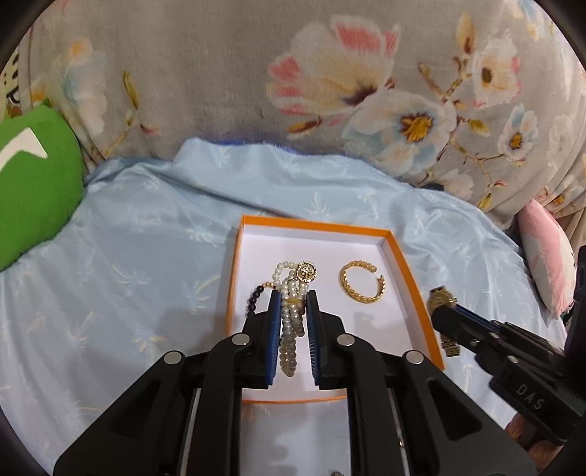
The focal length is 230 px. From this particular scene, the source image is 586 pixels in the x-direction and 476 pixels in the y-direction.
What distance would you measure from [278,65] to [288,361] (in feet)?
1.080

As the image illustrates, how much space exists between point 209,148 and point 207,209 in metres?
0.099

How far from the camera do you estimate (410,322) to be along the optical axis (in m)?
0.228

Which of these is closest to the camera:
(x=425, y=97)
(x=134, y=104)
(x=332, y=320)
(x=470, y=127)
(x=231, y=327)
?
(x=332, y=320)

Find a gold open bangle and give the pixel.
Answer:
[362, 281]

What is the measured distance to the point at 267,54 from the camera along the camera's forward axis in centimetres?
22.5

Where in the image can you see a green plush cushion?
(33, 190)

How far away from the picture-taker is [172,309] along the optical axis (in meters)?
0.191

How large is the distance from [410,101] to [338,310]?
1.098ft

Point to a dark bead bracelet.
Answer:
[253, 297]

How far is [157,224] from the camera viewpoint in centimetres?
26.0

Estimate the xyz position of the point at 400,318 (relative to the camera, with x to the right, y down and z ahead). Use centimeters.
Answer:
(12.7, 9.5, 23.4)

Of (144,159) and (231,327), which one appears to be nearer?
(231,327)

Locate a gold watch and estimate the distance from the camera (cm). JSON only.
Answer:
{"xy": [440, 298], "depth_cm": 13.0}

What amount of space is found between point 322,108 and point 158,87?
0.837 feet

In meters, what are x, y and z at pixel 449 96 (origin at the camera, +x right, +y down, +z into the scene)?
(0.265, -0.239, 0.253)

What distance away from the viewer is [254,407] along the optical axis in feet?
0.473

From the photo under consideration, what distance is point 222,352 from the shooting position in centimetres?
7.0

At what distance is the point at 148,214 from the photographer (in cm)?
26.3

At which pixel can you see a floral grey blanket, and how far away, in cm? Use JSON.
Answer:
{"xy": [256, 73], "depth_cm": 25.0}

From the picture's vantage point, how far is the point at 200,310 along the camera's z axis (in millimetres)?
201

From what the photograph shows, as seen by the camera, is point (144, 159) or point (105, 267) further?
point (144, 159)

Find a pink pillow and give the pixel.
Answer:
[546, 256]
